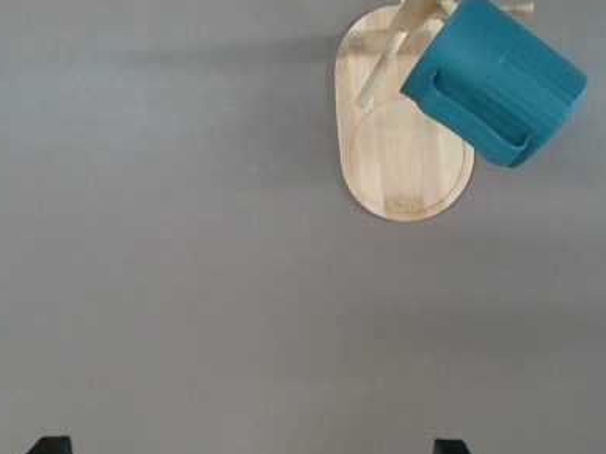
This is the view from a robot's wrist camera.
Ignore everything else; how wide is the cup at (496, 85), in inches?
4 inches
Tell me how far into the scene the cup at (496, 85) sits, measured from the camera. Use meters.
0.38 meters
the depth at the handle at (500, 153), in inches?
15 inches
